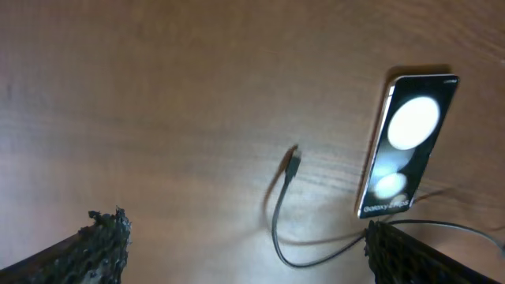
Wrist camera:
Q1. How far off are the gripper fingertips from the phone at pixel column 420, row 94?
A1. 230 millimeters

